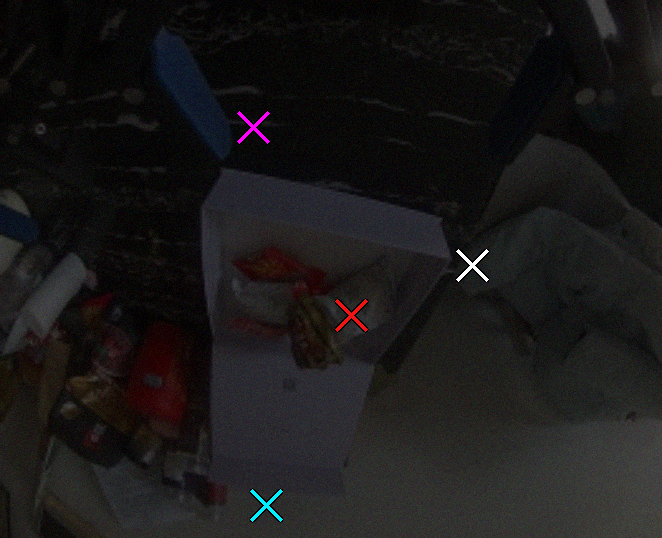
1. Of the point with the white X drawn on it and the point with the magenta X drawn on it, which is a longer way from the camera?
the point with the white X drawn on it
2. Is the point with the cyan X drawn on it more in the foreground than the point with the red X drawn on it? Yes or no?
no
